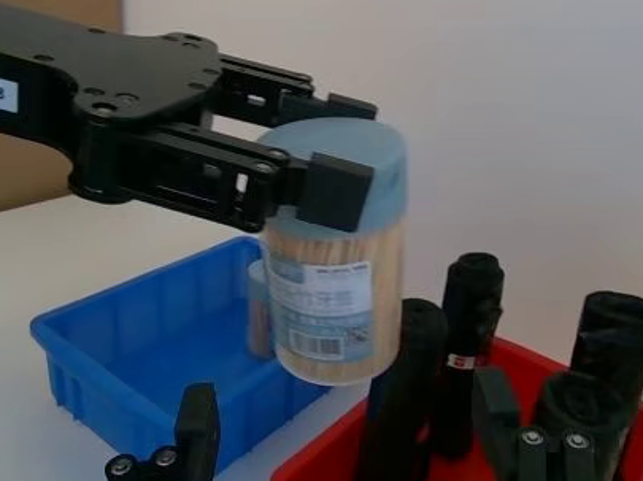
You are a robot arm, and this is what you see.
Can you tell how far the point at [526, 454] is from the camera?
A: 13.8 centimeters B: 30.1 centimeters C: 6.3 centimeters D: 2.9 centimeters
A
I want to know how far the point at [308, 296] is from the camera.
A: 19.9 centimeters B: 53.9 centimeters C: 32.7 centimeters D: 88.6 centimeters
A
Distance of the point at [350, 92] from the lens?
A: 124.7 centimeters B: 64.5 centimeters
B
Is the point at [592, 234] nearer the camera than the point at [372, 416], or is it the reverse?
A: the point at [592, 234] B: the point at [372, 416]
B
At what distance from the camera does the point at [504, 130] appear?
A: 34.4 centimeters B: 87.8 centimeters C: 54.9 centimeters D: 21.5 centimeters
C
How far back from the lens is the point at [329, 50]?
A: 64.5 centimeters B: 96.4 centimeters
A
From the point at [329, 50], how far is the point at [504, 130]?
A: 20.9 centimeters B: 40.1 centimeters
A
